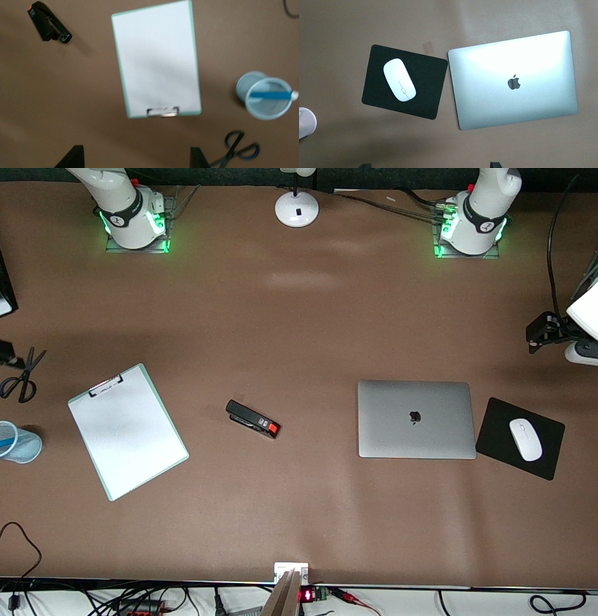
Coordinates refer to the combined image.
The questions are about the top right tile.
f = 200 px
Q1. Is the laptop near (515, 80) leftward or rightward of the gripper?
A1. right

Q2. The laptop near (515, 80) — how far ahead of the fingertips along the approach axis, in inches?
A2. 13.6

